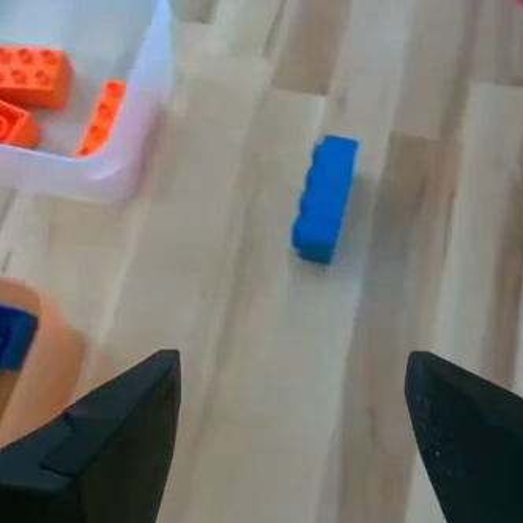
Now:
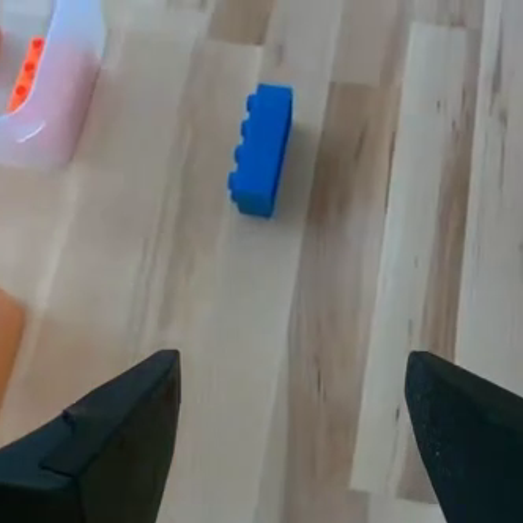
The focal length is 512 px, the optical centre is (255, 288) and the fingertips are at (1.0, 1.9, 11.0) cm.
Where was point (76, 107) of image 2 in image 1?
[145, 148]
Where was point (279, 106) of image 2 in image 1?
[344, 157]
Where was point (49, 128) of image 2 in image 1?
[123, 170]
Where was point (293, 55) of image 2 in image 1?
[354, 106]
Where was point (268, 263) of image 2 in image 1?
[326, 310]
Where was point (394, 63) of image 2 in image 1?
[454, 118]
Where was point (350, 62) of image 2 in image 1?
[410, 115]
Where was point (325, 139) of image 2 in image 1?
[384, 188]
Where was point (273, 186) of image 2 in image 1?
[335, 235]
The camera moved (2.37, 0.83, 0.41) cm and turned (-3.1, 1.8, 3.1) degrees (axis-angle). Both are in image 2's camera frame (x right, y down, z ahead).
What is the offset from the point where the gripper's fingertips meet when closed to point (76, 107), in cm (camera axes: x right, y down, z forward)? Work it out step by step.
Match in image 1: (145, 148)
Lens distortion: small
Without the rotation = (145, 148) rotated by (3.1, -1.8, -3.1) degrees = (118, 123)
Parallax in x = 118 - 76 = 42 px
Pixels from centre = 118 - 255 = -137 px
Depth = (focal length * move right - pixels from centre * move ahead) / parallax = (512 * 2.37 - (-137) * 0.41) / 42 = (1213.44 - (-56.17)) / 42 = 1269.61 / 42 = 30.2 cm
Right of the camera = (x - centre x) * depth / focal length = (76 - 255) * 30.2 / 512 = -10.6 cm
Down from the camera = (y - centre y) * depth / focal length = (107 - 288) * 30.2 / 512 = -10.7 cm
From the fingertips = (right, down, depth) - fingertips = (-10.6, -10.7, 30.2) - (1.0, 1.9, 11.0) = (-11.6, -12.6, 19.2) cm
Would closing now pinch that exact spot? no
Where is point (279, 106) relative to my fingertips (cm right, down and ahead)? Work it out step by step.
Match in image 1: (344, 157)
Lens distortion: small
Without the rotation = (344, 157) rotated by (3.1, -1.8, -3.1) degrees = (321, 123)
Parallax in x = 321 - 279 = 42 px
Pixels from centre = 321 - 255 = 66 px
Depth = (focal length * move right - pixels from centre * move ahead) / parallax = (512 * 2.37 - 66 * 0.41) / 42 = (1213.44 - 27.06) / 42 = 1186.38 / 42 = 28.2 cm
Right of the camera = (x - centre x) * depth / focal length = (279 - 255) * 28.2 / 512 = 1.3 cm
Down from the camera = (y - centre y) * depth / focal length = (106 - 288) * 28.2 / 512 = -10.0 cm
From the fingertips = (right, down, depth) - fingertips = (1.3, -10.0, 28.2) - (1.0, 1.9, 11.0) = (0.3, -11.9, 17.2) cm
Would closing now pinch that exact spot? no
